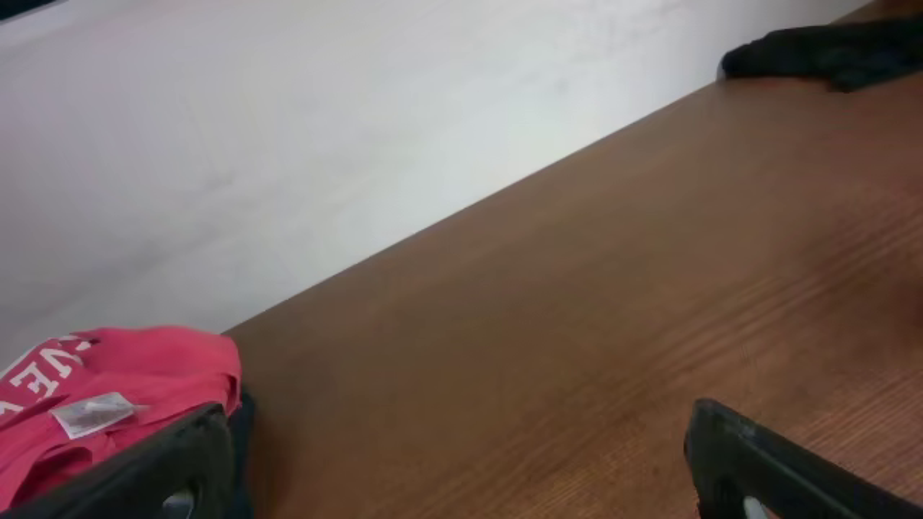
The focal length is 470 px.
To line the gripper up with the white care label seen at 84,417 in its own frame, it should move 21.6 centimeters left and 12.5 centimeters down.
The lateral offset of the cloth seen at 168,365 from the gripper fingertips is 22.3 centimeters left.
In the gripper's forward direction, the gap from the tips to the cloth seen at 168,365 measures 20.9 centimeters.
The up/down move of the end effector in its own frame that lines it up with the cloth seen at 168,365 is 15.4 centimeters down.
